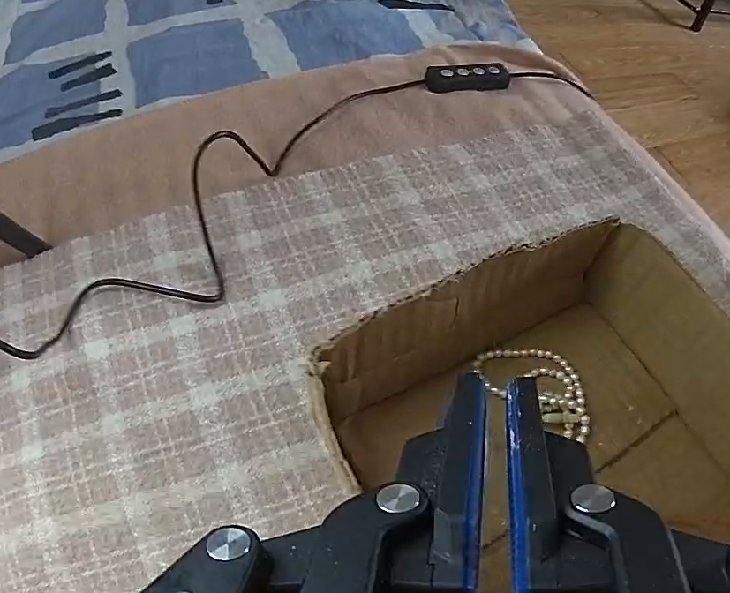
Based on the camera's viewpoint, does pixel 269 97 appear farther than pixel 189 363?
Yes

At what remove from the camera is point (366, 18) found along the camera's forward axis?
478 mm

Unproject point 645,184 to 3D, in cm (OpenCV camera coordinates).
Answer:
(19.3, -7.7, 33.6)

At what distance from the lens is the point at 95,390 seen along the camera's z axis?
0.244 m

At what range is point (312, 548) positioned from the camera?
7.1cm

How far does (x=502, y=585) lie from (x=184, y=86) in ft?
1.325

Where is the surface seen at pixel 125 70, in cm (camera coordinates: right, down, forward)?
(-22.0, -18.7, 41.6)

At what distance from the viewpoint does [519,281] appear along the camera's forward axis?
0.234 m

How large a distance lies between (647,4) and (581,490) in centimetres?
177.2

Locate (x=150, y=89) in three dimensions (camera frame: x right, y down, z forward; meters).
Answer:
(-0.183, -0.160, 0.399)

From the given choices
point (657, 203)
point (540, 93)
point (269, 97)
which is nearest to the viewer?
point (657, 203)

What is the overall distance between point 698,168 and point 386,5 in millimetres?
740

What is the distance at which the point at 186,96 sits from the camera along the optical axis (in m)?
0.393

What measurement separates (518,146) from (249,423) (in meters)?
0.251

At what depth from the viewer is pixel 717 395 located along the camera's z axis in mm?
219

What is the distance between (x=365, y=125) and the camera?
36.0 centimetres

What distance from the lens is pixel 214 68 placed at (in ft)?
1.375

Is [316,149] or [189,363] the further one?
[316,149]

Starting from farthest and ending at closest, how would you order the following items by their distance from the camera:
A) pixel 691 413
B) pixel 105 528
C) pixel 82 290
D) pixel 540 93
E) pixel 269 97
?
pixel 540 93 > pixel 269 97 > pixel 82 290 > pixel 691 413 > pixel 105 528

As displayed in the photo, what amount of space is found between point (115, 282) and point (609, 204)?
1.006ft

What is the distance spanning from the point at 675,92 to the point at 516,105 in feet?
3.093

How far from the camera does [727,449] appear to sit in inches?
8.66

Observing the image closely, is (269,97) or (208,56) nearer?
(269,97)
